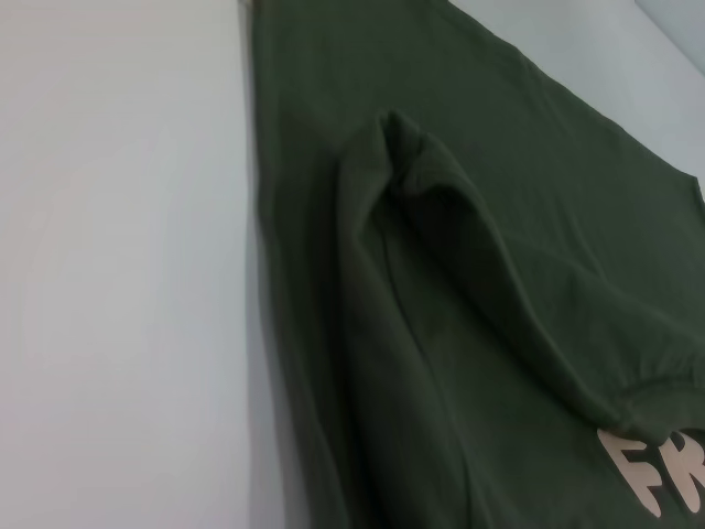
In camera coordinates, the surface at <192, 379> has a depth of 19.5 cm.
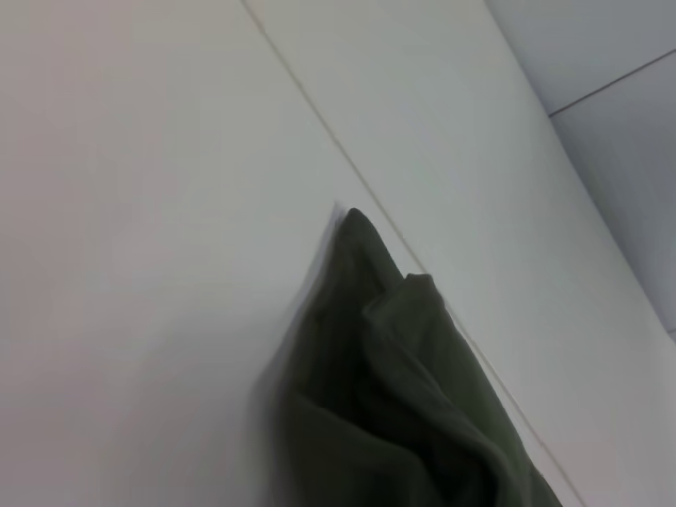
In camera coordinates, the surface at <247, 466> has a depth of 19.5 cm.
